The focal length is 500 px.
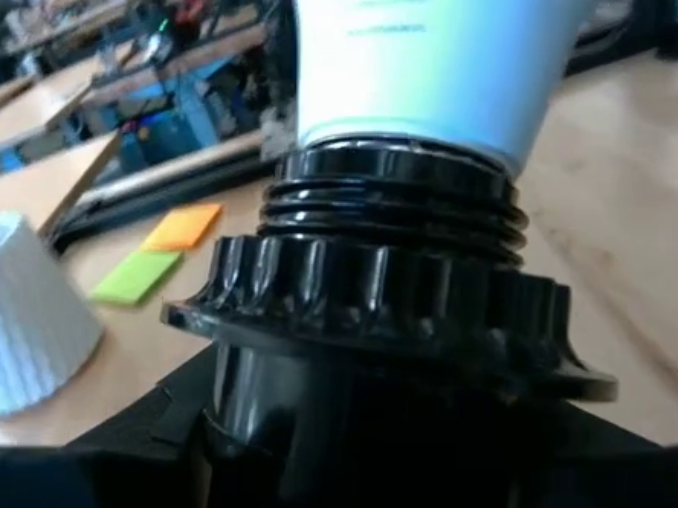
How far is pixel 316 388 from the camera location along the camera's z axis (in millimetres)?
63

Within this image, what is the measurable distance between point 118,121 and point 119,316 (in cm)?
220.6

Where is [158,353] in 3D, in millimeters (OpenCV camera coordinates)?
(-143, 78, 376)

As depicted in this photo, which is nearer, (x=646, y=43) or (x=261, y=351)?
(x=261, y=351)

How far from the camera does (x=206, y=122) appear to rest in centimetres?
216.0

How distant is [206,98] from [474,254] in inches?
88.30

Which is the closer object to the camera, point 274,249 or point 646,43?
point 274,249

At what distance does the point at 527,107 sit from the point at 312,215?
37 mm

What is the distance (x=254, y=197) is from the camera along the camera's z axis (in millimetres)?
559

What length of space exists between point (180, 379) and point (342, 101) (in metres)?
0.05

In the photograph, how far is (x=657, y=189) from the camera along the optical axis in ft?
1.23

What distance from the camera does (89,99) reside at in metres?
2.01

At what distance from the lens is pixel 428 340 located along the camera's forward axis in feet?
0.21

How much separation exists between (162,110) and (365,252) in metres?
2.38

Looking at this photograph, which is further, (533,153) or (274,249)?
(533,153)

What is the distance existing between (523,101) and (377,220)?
0.03 meters

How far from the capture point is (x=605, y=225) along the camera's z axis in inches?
14.12

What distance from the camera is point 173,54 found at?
1940 mm

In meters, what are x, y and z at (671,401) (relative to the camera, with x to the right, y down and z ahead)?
(0.154, 0.069, 0.245)

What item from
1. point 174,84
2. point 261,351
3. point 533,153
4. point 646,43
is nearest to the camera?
point 261,351

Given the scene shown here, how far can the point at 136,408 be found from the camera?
65mm

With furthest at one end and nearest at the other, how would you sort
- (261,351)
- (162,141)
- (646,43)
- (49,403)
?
1. (162,141)
2. (646,43)
3. (49,403)
4. (261,351)

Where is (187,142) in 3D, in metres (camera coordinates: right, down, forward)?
(-0.722, -0.528, 2.287)
